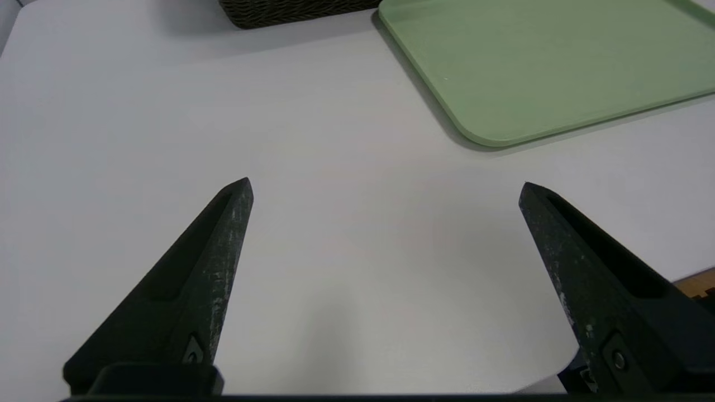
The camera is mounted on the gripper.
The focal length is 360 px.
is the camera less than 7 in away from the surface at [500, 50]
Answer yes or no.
No.
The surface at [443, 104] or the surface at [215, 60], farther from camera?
surface at [215, 60]
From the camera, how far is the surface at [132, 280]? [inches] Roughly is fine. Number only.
10
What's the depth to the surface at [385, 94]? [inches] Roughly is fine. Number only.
14
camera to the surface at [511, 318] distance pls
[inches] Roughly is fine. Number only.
9
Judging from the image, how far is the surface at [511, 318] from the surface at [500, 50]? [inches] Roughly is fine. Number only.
12
